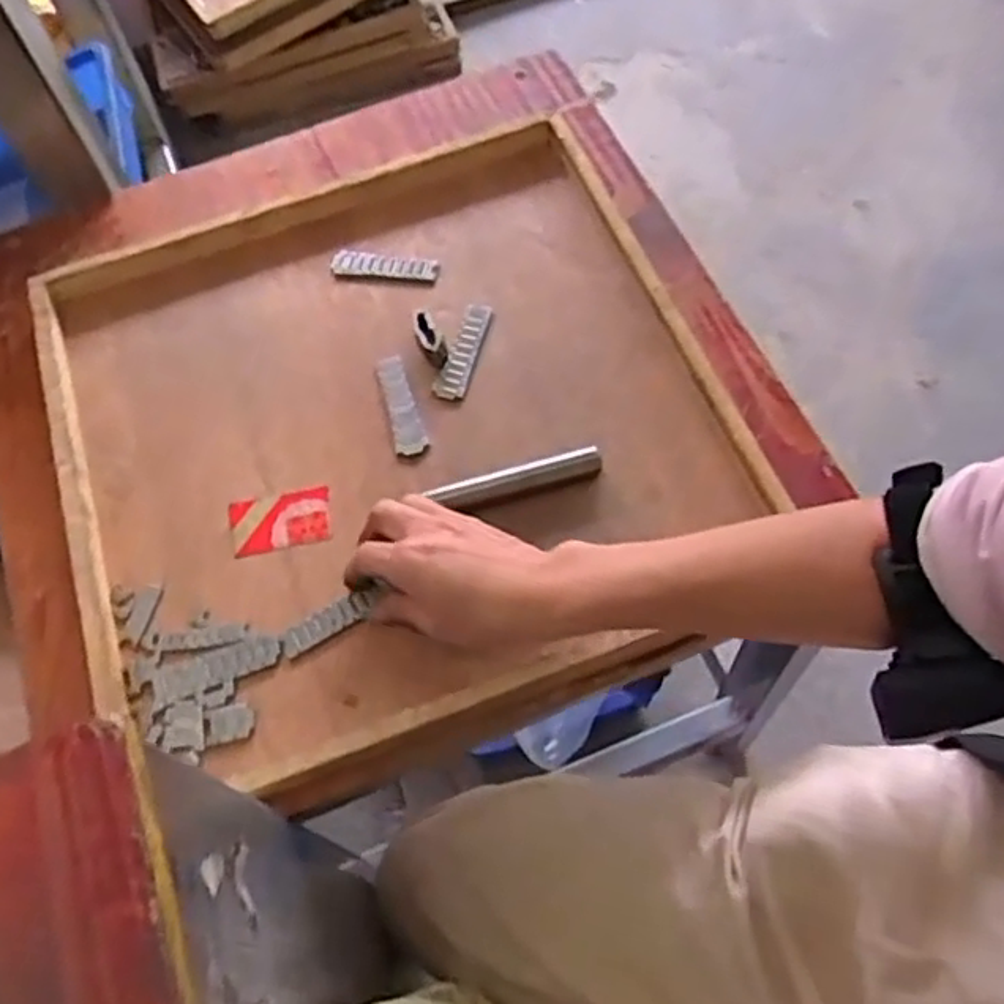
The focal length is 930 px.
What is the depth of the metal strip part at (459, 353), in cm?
62.3
